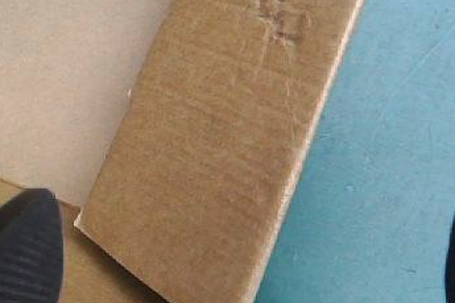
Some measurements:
Query: how far sideways is the box at <25, 48> from the tool tip
Reply in plain English.
Result: Centering the tool tip on the box at <25, 48> calls for a sideways translation of 11.4 centimeters left.
Query: How far forward must the end effector still travel before its fingertips draw even with the box at <25, 48>? Reply in plain English.
Result: Along the gripper's pointing direction, the box at <25, 48> lies ahead of the fingertips by 20.9 centimeters.
